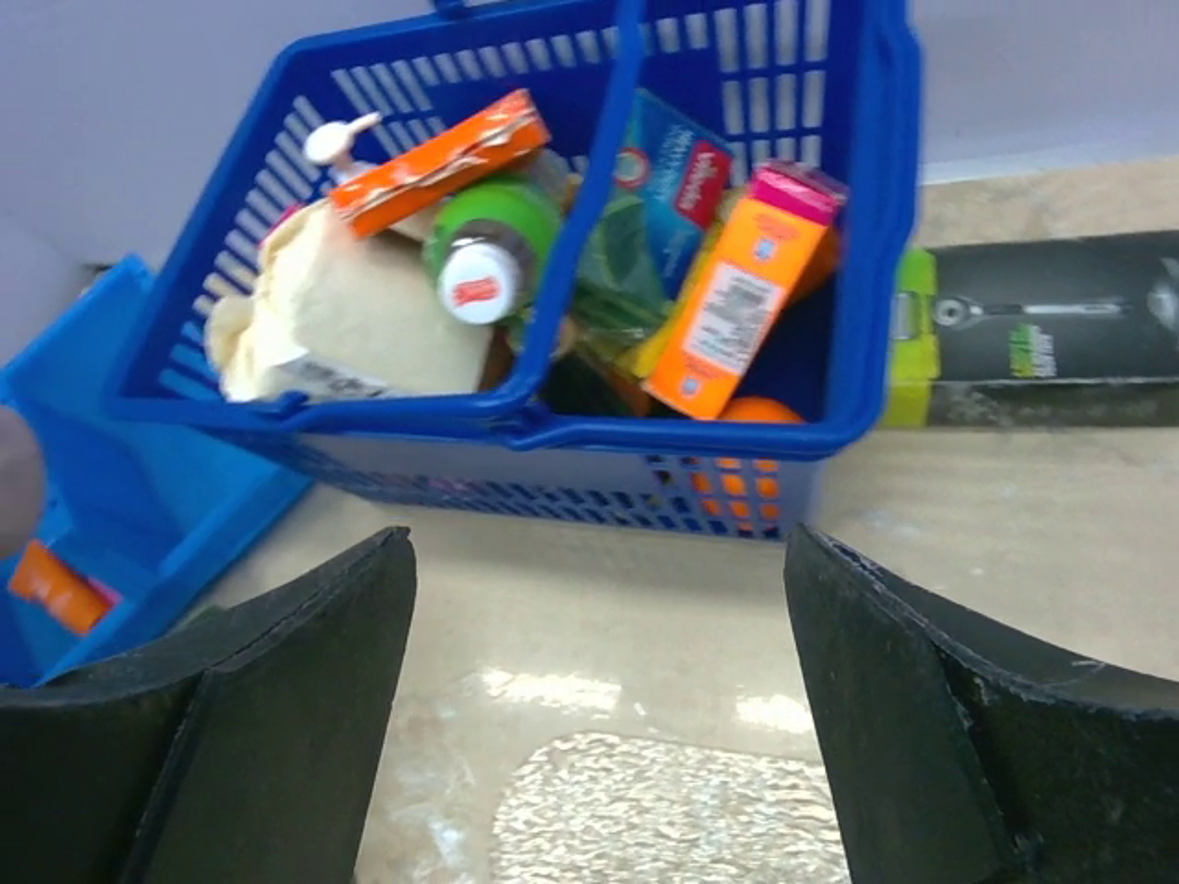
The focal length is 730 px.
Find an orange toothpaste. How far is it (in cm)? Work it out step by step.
Pixel: (783, 216)
Opposite edges: (676, 407), (812, 169)
Span in pixels = √((812 − 676)² + (407 − 169)²) = 274 px
Physical span ≈ 13.5 cm
Distance = focal length × physical span / span in pixels = 730 × 13.5 / 274 = 36.0 cm
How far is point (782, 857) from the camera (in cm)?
37.1
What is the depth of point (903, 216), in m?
0.274
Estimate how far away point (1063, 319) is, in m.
0.394
